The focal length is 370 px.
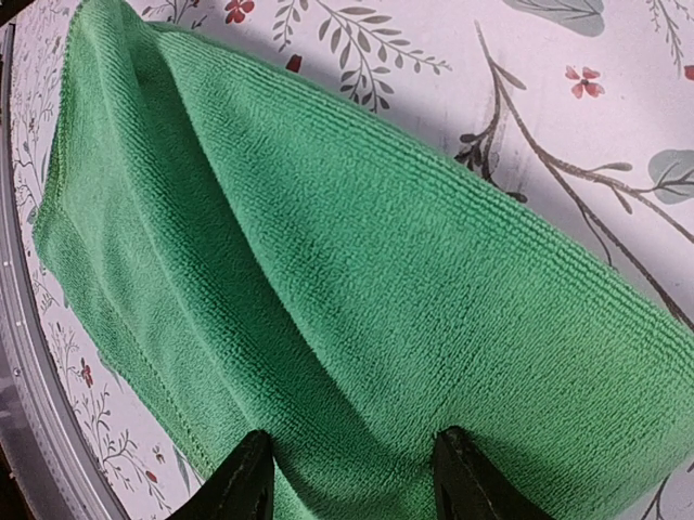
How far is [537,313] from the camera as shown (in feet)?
0.238

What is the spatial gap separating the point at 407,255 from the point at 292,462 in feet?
0.219

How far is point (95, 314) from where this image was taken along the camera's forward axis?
0.148 meters

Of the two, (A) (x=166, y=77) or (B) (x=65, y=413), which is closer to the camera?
(A) (x=166, y=77)

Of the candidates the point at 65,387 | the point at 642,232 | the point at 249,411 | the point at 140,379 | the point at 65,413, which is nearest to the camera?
the point at 642,232

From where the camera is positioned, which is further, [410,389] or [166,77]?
[166,77]

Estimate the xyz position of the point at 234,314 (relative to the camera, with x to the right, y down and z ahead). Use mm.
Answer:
(-32, 16, 100)

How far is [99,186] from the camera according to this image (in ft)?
0.463

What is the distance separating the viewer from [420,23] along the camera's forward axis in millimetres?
97

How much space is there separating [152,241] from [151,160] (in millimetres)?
25

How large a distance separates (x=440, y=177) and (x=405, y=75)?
42 mm

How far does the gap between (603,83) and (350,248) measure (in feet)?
0.275

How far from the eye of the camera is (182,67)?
0.346 ft

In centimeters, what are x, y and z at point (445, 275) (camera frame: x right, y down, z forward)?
(2.2, 0.4, 8.3)

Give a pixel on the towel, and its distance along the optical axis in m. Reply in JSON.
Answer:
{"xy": [358, 249], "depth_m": 0.093}

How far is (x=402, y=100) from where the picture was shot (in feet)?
0.331

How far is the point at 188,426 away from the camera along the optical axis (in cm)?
12.4

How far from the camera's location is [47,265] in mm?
165
